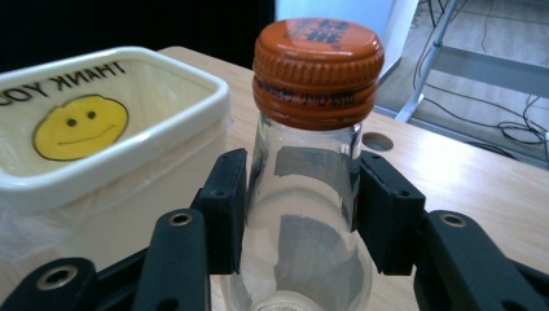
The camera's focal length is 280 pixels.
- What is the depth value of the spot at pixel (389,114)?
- Approximately 171.2 centimetres.
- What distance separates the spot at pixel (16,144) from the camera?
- Approximately 24.4 centimetres.
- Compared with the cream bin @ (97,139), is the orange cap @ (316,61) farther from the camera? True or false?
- False.
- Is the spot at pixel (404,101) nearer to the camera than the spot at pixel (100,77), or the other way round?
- The spot at pixel (100,77).
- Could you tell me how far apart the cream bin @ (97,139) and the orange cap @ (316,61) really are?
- Approximately 31.0 centimetres.
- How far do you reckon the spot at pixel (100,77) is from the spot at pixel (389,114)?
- Approximately 168.9 centimetres.
